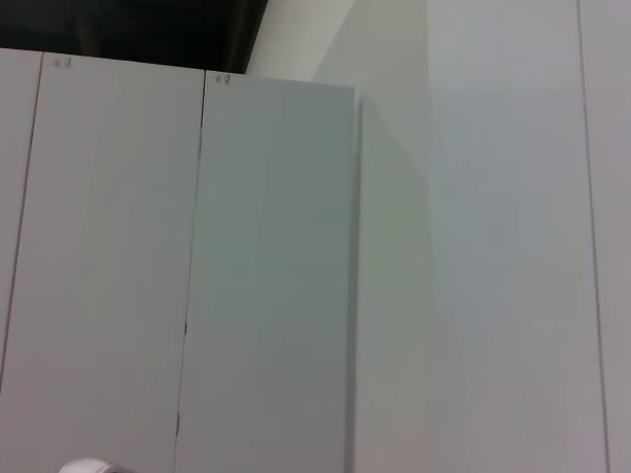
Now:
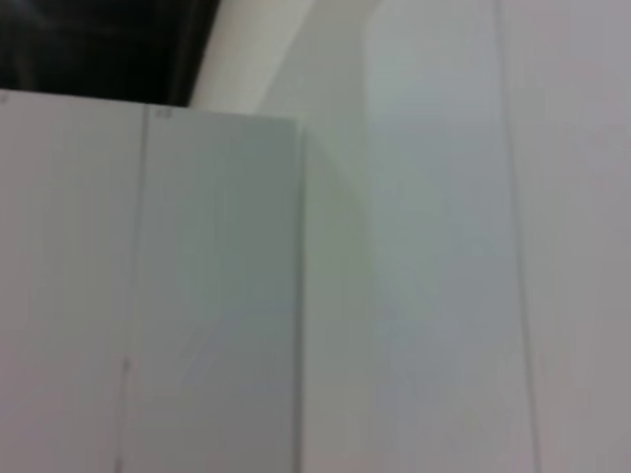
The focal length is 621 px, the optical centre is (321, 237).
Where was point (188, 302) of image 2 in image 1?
[244, 268]
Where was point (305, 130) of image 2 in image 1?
[364, 96]
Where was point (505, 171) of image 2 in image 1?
[583, 137]
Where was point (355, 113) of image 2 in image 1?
[418, 78]
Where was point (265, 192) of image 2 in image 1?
[321, 160]
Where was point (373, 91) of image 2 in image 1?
[438, 54]
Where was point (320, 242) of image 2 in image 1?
[377, 211]
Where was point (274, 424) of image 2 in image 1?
[325, 391]
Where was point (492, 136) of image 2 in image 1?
[569, 100]
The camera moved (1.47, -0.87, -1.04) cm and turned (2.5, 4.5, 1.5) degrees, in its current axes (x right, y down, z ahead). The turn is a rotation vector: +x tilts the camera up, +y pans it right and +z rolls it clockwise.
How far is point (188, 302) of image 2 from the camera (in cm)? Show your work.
Match in image 1: (244, 268)
Lens distortion: small
Without the rotation = (244, 268) rotated by (-2.5, -4.5, -1.5) degrees = (195, 299)
Parallax in x = 195 − 188 = 7 px, too small to triangulate
Estimated depth ≈ 129.9 cm
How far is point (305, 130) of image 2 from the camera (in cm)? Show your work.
Match in image 1: (364, 96)
Lens distortion: small
Without the rotation = (364, 96) rotated by (-2.5, -4.5, -1.5) degrees = (312, 124)
Parallax in x = 312 − 305 = 7 px, too small to triangulate
Estimated depth ≈ 133.3 cm
